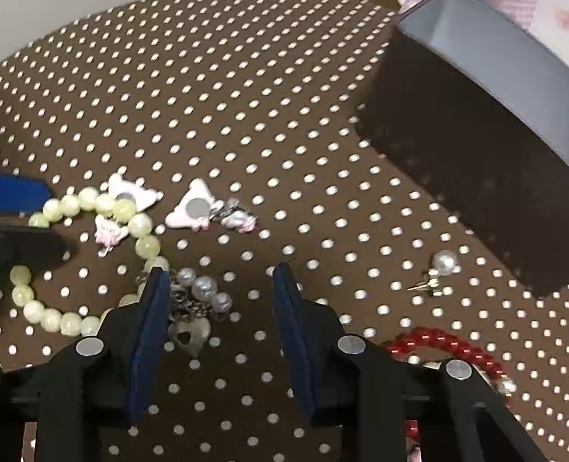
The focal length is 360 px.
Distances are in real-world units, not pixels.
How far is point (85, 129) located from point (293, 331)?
14.8cm

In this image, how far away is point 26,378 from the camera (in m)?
0.063

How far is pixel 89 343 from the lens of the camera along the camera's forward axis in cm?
7.5

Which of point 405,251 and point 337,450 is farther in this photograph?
point 405,251

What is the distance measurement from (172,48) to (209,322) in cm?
16.4

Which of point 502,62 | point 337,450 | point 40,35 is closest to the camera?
point 337,450

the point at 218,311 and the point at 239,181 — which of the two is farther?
the point at 239,181

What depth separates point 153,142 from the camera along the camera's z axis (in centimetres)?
16.4

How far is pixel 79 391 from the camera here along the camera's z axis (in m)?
0.061

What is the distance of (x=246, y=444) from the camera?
0.117 metres

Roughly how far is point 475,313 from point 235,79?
6.87 inches

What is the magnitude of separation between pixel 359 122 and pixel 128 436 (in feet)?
0.585

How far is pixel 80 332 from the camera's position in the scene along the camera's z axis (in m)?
0.122

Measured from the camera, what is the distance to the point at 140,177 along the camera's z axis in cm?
15.5

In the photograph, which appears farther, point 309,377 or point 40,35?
point 40,35

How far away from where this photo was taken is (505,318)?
15.1 centimetres

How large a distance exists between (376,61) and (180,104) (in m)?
0.132

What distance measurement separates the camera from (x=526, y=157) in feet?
0.387

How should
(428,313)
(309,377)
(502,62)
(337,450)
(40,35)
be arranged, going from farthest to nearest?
(40,35)
(502,62)
(428,313)
(337,450)
(309,377)

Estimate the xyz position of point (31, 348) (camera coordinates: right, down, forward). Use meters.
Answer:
(-0.099, 0.052, 0.115)

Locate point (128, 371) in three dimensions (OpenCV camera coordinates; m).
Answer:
(-0.033, 0.033, 0.072)

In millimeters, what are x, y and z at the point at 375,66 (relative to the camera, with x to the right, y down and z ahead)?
(62, -102, 210)

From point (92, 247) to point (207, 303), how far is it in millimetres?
55
